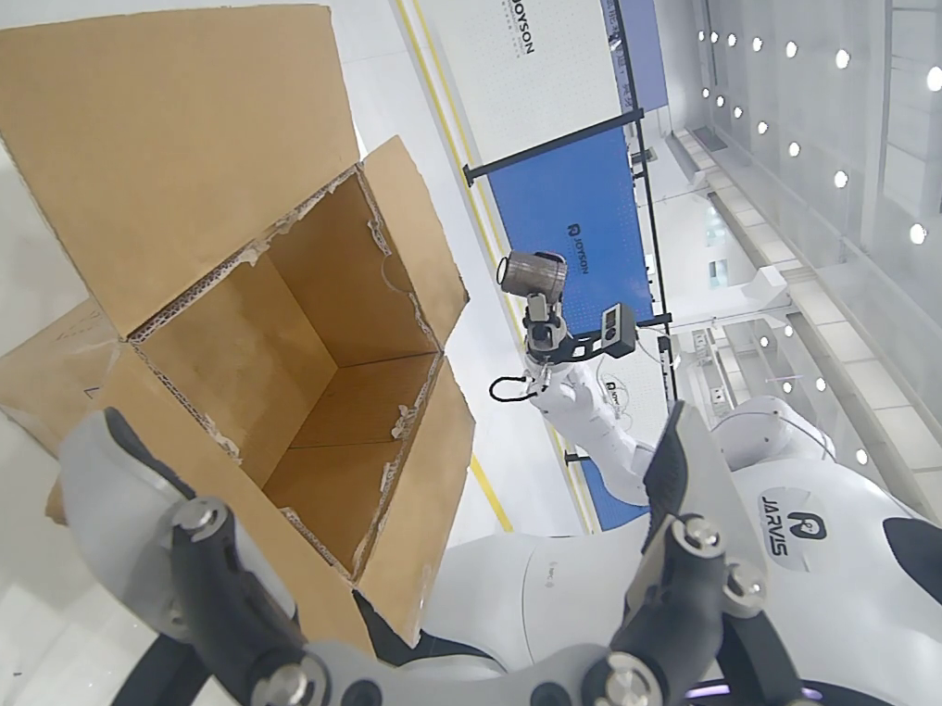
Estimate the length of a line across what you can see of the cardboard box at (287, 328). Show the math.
Physical size ≈ 42.4 cm
Edges: (20, 347), (457, 317)
Size in the image = √((457 − 20)² + (347 − 317)²) = 438 px
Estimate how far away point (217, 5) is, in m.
1.227
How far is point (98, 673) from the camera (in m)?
0.319
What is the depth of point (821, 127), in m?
5.148
